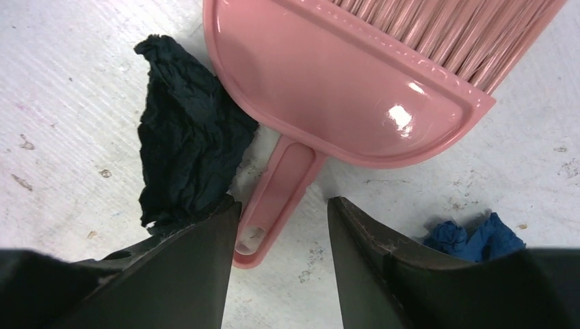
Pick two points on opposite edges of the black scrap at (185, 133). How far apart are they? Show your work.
Real size ≈ 4.7 cm
Opposite edges: (138, 135), (255, 131)
Size in pixels = √((255 - 138)² + (135 - 131)²) = 117 px
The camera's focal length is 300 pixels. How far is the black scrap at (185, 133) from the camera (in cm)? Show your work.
Depth = focal length · real size / size in pixels = 300 · 4.7 / 117 = 12.1 cm
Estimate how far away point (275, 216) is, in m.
0.154
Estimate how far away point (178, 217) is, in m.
0.139
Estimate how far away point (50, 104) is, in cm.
13.2
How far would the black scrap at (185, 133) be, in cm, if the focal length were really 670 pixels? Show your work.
Depth = focal length · real size / size in pixels = 670 · 4.7 / 117 = 26.9 cm
